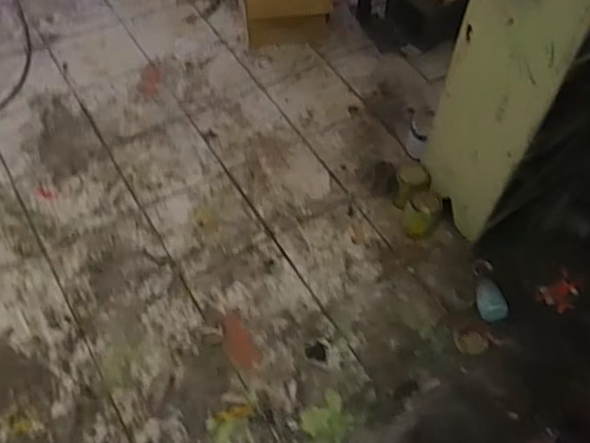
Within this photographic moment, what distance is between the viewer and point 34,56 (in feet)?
8.148

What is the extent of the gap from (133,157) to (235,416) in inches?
40.81

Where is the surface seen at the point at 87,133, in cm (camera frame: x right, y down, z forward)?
(-76.8, -33.0, 220.0)

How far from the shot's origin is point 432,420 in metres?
1.524

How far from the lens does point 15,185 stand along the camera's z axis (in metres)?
2.049

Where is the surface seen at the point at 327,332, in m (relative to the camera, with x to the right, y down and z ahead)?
(0.103, 0.329, 1.685)

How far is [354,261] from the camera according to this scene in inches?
73.13

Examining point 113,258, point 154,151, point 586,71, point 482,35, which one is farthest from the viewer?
point 154,151

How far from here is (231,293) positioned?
178.2cm

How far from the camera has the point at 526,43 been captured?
4.274 feet

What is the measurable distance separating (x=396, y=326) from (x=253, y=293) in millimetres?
455

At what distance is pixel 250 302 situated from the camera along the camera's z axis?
1.756 m

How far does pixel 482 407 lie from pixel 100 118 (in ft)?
5.637

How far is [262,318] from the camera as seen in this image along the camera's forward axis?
172.0 cm

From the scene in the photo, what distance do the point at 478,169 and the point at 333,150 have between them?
0.655 meters

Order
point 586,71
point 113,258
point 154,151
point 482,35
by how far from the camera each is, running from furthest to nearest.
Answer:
point 154,151 > point 113,258 > point 586,71 > point 482,35

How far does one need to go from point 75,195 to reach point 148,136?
35.4 cm

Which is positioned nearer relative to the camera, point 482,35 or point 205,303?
point 482,35

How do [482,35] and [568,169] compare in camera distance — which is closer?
[482,35]

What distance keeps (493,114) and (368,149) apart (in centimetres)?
72.3

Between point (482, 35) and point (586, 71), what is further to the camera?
point (586, 71)

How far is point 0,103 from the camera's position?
2.308 meters

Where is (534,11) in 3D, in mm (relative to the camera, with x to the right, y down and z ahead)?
(550, -480, 1240)
